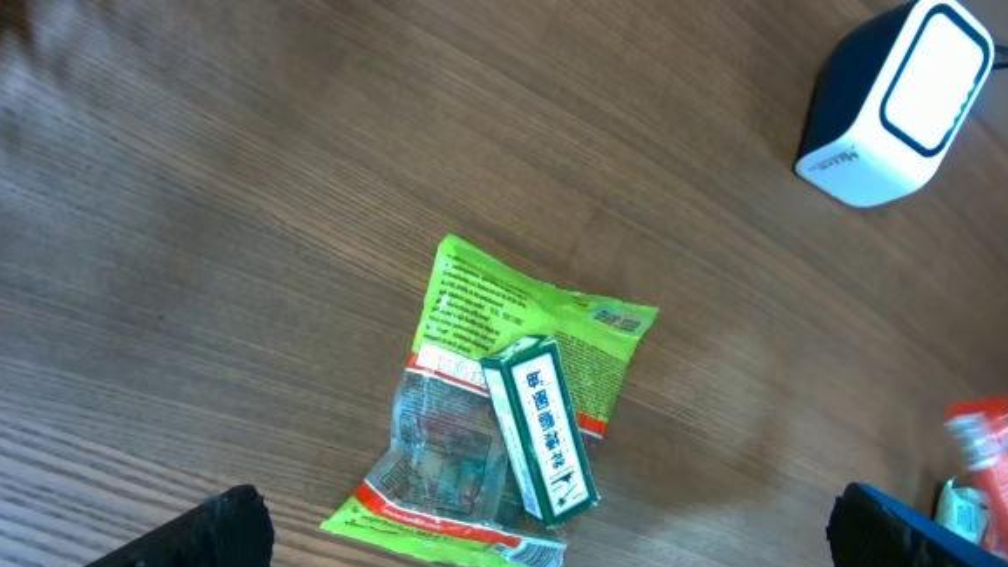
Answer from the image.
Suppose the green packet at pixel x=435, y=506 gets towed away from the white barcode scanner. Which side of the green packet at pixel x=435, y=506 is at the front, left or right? left
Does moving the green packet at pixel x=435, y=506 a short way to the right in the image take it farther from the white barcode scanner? no
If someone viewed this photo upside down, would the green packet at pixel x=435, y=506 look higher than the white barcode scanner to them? yes
